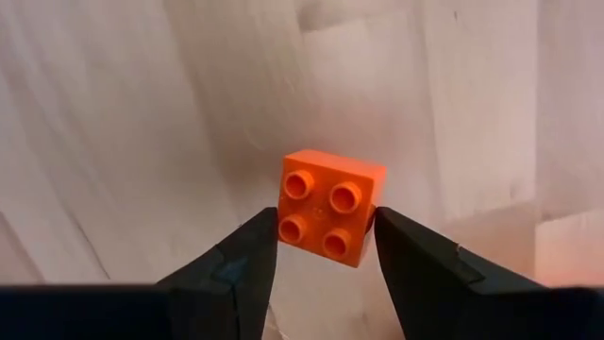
* **three-part TCP move to the square orange block:** Left by 0.2 centimeters, up by 1.1 centimeters and back by 0.8 centimeters.
